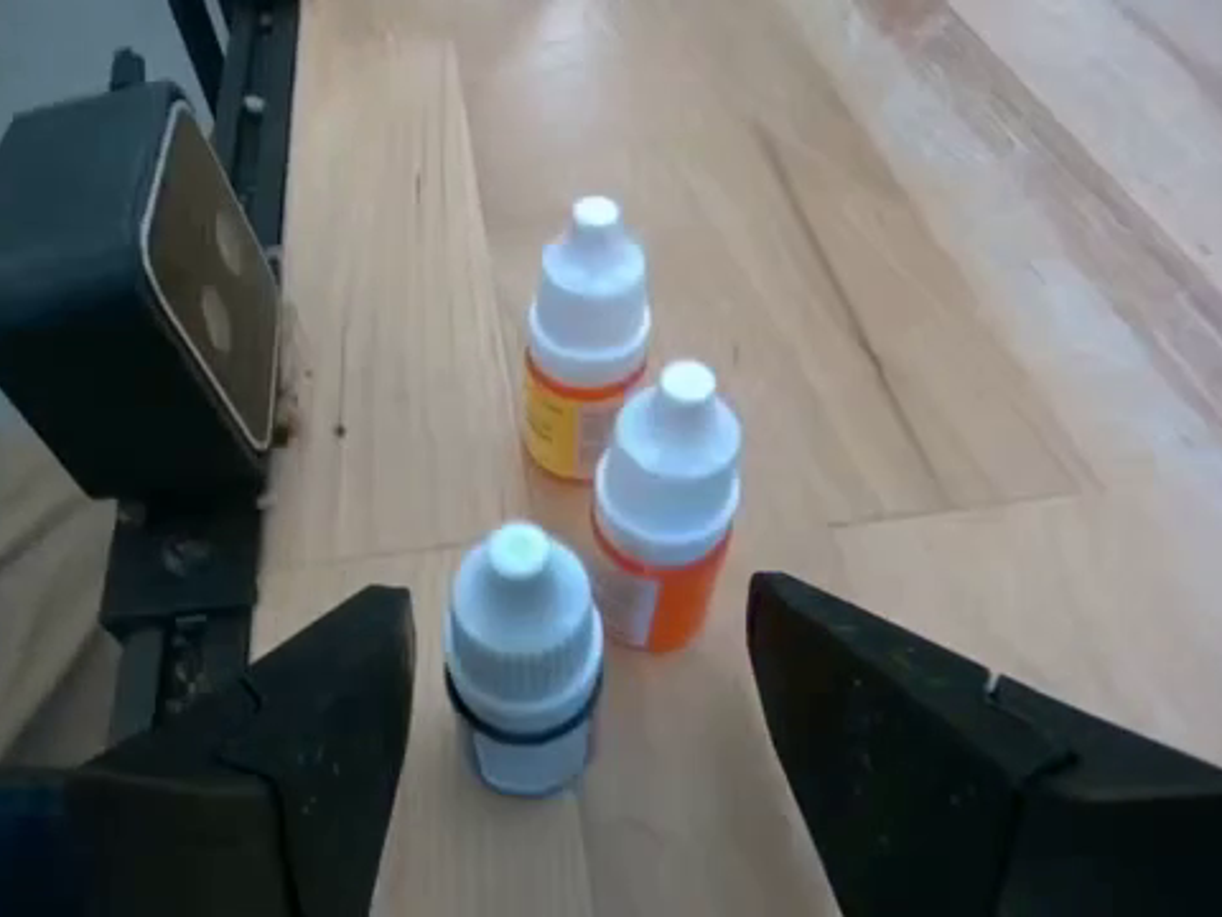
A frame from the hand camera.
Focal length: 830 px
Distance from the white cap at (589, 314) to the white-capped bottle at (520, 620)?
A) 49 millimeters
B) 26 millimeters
A
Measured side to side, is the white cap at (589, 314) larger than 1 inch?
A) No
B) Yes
A
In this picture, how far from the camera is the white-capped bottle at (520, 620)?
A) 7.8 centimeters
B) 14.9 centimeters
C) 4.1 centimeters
A
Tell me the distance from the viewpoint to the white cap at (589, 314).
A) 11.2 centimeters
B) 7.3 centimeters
A
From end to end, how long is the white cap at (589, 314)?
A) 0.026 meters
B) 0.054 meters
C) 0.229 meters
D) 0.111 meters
A
